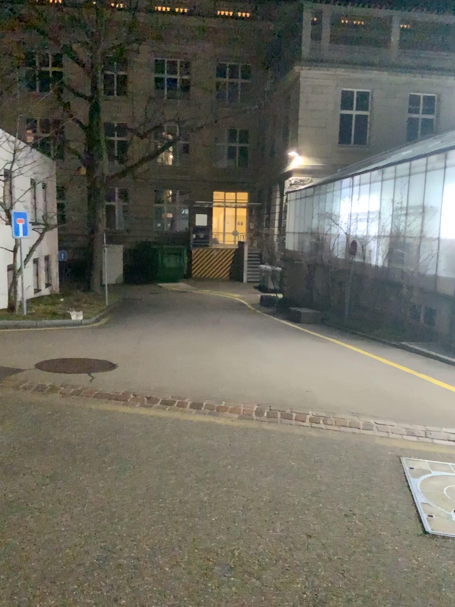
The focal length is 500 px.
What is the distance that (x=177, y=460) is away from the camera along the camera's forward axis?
149 inches

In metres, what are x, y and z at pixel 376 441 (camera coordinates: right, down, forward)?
(1.29, 1.24, 4.34)

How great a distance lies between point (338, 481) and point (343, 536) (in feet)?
2.23

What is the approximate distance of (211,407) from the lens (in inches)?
193

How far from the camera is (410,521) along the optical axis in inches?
123

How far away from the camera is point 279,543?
2.82 meters

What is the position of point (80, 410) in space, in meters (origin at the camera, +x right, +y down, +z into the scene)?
(-1.35, 1.05, 4.66)

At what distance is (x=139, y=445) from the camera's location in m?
3.99

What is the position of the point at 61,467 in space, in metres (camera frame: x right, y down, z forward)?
(-1.16, 1.20, 3.55)

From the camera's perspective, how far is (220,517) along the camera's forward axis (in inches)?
120

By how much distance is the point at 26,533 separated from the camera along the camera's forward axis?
9.04 ft

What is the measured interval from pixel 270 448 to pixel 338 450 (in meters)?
0.56

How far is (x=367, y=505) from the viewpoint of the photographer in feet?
10.8

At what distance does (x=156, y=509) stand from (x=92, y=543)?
0.47m

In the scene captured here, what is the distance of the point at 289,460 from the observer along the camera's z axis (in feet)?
12.8
